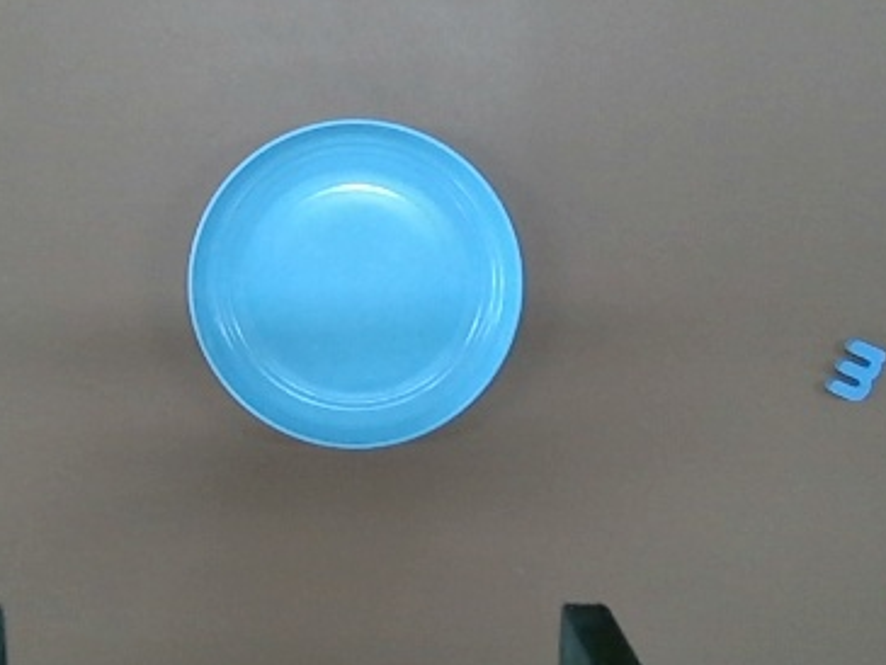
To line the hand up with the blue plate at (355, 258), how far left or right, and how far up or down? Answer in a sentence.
Aiming the tool tip at the blue plate without moving forward requires 0.016 meters to the right and 0.033 meters up.
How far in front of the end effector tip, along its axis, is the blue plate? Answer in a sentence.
The remaining forward travel before the fingers are even with the blue plate is 0.415 meters.
